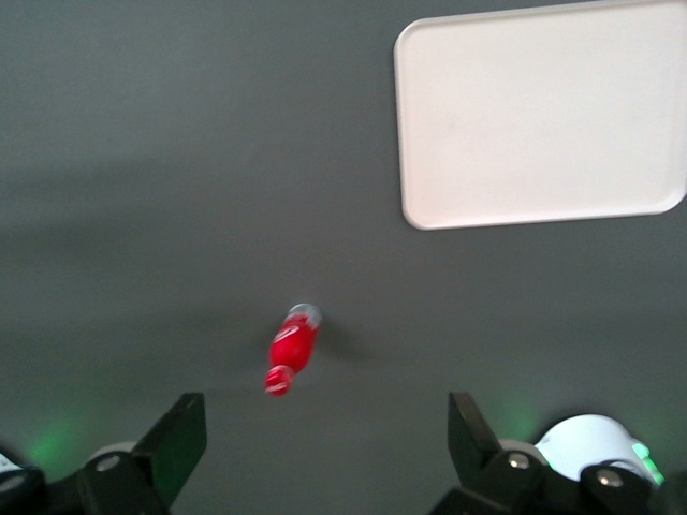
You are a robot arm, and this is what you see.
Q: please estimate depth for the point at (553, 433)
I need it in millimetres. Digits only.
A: 656
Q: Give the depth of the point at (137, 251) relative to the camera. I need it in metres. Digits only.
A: 0.615
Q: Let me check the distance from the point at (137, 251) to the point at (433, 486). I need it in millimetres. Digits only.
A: 620
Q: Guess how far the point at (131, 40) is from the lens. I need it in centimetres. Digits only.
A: 54.0
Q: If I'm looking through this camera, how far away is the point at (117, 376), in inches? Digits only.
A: 26.5
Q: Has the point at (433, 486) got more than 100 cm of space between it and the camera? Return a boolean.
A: false
